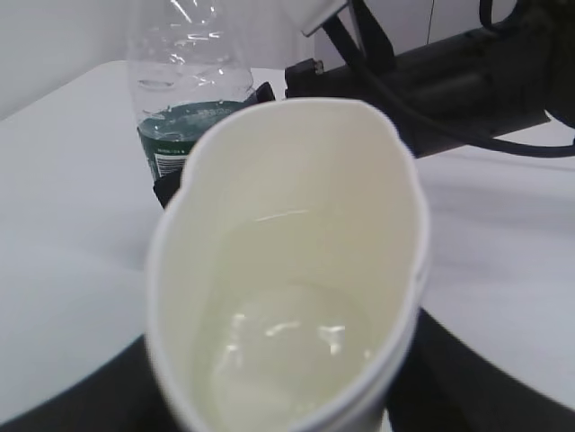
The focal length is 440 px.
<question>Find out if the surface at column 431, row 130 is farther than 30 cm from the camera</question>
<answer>No</answer>
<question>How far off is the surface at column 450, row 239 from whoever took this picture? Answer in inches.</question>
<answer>11.6</answer>
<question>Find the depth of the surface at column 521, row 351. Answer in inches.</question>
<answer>8.8</answer>
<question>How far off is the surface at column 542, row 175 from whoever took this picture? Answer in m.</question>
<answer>0.354</answer>
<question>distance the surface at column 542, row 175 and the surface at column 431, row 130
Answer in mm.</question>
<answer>191</answer>
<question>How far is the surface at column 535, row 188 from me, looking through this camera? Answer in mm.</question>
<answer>340</answer>
